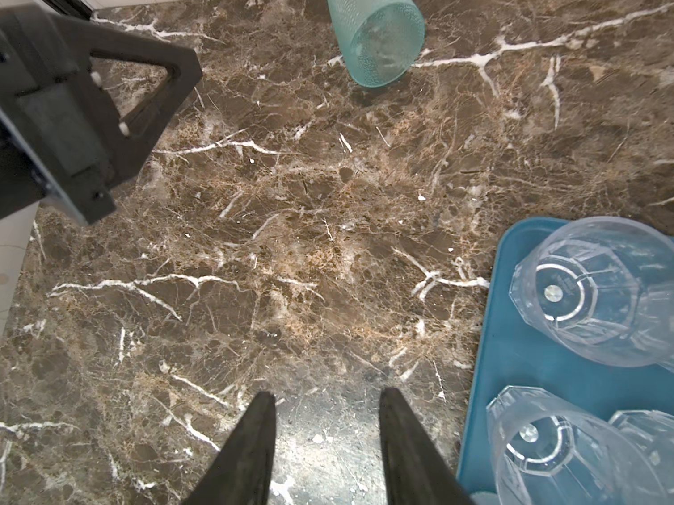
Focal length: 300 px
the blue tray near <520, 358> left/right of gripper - Right
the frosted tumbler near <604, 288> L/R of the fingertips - Right
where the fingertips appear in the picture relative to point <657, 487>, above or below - Above
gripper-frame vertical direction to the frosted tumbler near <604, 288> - Down
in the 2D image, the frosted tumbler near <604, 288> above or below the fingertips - Above
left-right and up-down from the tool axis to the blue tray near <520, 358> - Right 16.9cm, then down 12.1cm
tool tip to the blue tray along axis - 13.0cm
